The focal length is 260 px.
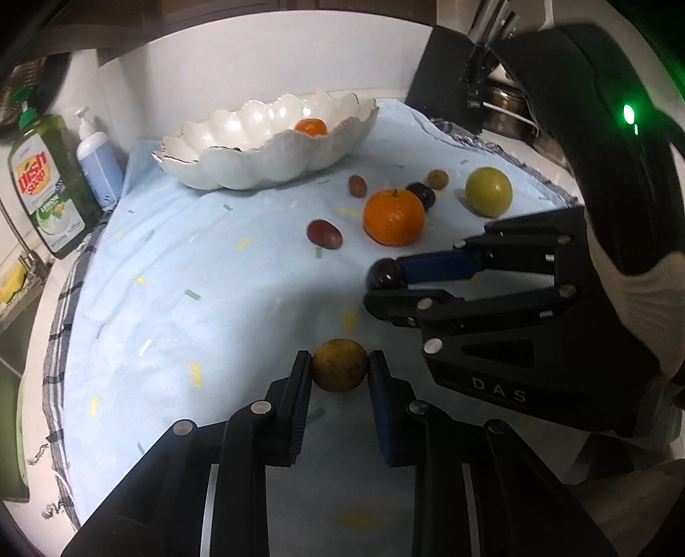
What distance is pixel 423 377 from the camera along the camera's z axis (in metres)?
0.127

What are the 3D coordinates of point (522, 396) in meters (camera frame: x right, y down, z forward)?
(0.054, 0.031, 0.059)

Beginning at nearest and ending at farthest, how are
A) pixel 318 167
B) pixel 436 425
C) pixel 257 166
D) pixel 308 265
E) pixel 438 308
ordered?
pixel 436 425, pixel 438 308, pixel 308 265, pixel 257 166, pixel 318 167

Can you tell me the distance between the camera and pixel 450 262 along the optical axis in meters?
0.139

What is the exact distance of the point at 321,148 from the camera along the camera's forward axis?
0.710 feet

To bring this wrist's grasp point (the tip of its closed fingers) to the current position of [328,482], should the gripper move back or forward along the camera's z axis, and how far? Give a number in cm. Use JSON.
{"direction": "back", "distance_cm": 3.5}

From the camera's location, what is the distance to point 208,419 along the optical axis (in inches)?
4.44

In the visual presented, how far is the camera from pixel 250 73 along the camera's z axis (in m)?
0.317

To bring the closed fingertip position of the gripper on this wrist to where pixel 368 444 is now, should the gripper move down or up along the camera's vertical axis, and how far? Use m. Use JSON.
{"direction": "down", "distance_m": 0.037}

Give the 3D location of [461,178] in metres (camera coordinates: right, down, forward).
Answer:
(0.143, -0.131, 0.263)

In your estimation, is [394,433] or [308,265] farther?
[308,265]

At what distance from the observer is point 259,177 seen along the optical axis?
22.4 cm

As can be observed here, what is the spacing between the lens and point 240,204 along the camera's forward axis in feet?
0.790

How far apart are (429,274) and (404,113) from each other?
426mm

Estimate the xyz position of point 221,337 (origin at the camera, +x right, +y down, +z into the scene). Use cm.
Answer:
(-7.1, 2.8, 14.7)

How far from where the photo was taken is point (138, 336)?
0.145 meters

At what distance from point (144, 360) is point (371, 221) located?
0.185 metres

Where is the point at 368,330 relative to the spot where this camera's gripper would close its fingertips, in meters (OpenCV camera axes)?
(0.017, -0.013, 0.017)

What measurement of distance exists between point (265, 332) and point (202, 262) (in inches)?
3.58

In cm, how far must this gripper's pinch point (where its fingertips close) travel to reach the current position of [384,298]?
4.0

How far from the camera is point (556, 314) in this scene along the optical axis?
70 mm

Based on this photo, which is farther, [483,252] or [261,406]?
[483,252]

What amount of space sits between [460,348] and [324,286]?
0.347 ft

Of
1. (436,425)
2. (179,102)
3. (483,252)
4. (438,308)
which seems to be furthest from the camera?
(179,102)

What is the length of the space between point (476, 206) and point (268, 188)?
0.687 ft

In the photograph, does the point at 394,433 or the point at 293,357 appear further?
the point at 293,357

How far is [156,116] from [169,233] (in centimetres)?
27.5
